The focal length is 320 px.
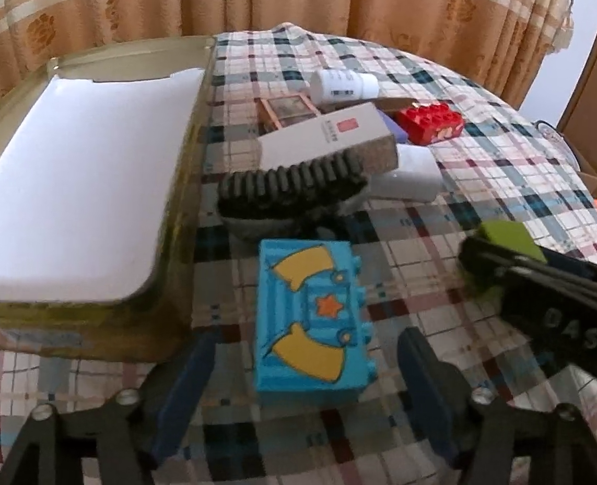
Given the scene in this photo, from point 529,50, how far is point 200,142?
88.2 centimetres

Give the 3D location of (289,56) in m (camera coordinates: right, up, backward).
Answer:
(-0.011, 0.222, -0.335)

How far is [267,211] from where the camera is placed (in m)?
0.14

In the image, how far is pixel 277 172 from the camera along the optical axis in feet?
0.48

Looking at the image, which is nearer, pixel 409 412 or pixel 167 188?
pixel 409 412

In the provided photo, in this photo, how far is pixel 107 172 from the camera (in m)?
0.18

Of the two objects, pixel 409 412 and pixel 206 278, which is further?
pixel 206 278

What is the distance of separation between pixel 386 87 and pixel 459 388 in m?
0.32

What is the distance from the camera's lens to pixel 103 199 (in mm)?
166

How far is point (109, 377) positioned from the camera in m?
0.11

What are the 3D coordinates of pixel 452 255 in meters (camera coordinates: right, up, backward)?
(0.090, -0.007, -0.172)

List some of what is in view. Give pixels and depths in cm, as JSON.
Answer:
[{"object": "tray", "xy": [181, 186], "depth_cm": 12.4}, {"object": "blue block", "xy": [312, 322], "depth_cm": 11.1}, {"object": "checked tablecloth", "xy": [497, 170], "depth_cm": 23.0}]

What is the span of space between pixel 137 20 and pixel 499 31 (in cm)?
80.7

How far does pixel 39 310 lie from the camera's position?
7.6 cm

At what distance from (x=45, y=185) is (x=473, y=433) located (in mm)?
260

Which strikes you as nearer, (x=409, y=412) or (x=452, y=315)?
(x=409, y=412)

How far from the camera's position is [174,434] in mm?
69

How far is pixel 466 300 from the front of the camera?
0.499 feet
